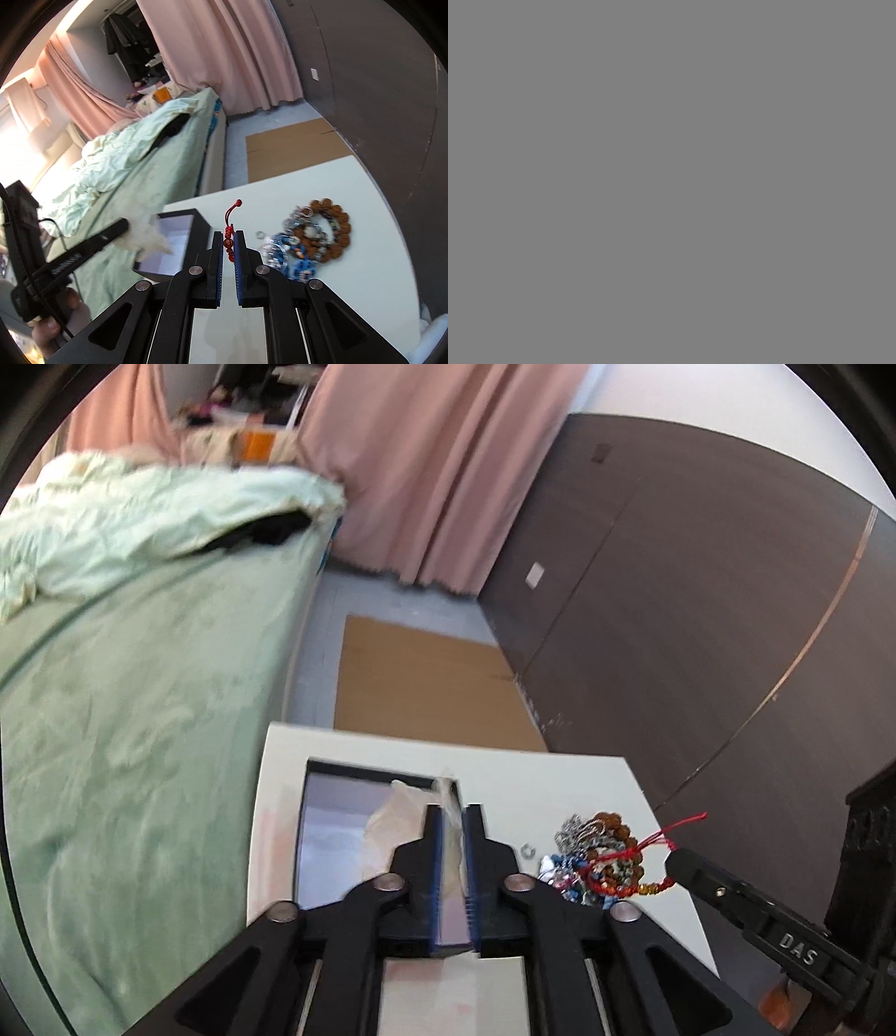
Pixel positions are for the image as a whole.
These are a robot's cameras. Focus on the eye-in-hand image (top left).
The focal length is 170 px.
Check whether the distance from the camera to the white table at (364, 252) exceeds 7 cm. Yes.
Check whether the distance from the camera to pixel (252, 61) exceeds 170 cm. No.
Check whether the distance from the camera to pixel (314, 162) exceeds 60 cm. Yes.
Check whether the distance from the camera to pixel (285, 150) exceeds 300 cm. No.
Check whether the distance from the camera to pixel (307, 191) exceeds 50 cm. No.
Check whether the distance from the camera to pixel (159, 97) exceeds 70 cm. Yes.
